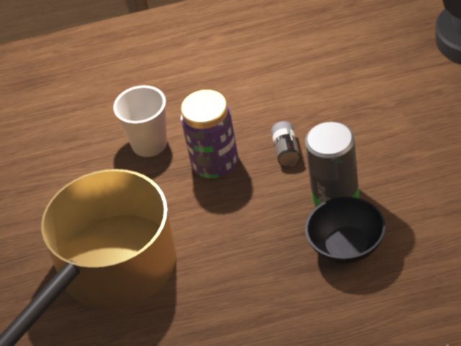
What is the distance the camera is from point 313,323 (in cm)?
167.1

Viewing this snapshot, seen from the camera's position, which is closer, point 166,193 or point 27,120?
point 166,193

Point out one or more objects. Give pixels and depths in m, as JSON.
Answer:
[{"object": "jar", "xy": [209, 134], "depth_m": 1.790}, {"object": "cup", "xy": [143, 119], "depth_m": 1.926}]

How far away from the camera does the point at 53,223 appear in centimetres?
175.9

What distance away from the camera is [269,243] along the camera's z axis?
1.77 metres

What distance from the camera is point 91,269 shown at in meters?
1.66

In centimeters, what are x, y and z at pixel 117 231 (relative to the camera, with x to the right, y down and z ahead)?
(-15.9, 8.2, 181.5)

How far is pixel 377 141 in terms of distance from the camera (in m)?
1.87

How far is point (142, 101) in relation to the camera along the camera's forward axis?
1.91m

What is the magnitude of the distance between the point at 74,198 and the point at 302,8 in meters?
0.55

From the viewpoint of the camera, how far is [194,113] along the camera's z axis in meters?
1.79

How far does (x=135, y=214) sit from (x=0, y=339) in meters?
0.33

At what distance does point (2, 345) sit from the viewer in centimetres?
155.8

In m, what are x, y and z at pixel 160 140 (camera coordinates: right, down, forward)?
(-0.103, -0.048, 1.892)

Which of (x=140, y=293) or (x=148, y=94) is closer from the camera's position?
(x=140, y=293)

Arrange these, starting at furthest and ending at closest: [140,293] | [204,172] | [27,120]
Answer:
[27,120] > [204,172] > [140,293]

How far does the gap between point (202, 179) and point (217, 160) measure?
0.162ft
